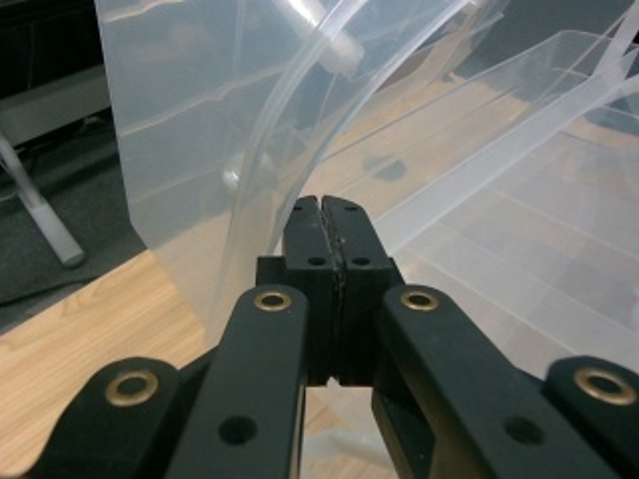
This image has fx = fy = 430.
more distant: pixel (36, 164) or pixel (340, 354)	pixel (36, 164)
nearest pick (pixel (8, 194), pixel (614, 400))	pixel (614, 400)
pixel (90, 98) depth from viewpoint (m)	1.43
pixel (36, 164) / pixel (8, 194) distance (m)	0.21
